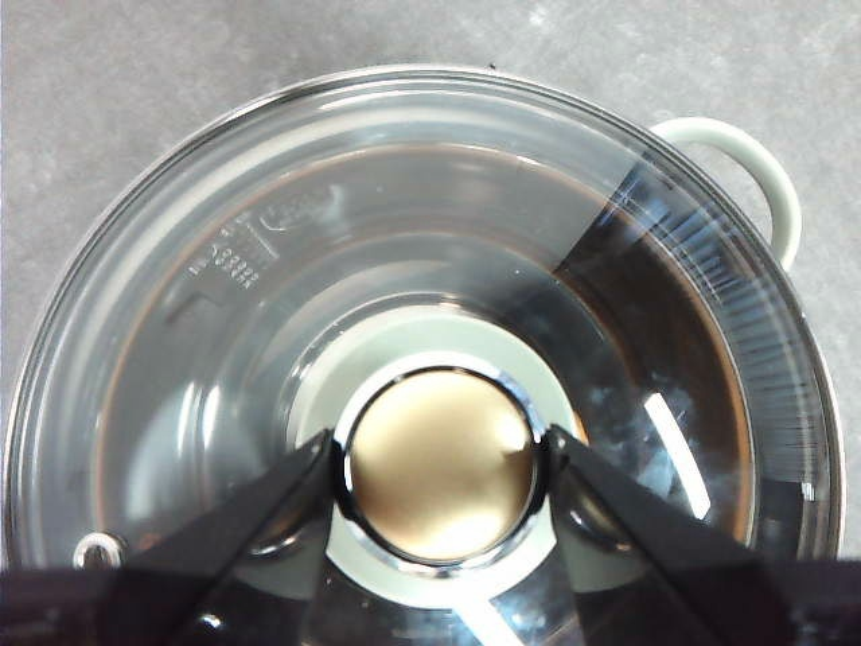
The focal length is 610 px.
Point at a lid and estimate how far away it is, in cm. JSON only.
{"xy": [371, 221], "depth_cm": 22.5}
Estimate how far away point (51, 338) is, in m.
0.179
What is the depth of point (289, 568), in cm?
12.7
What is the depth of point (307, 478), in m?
0.131
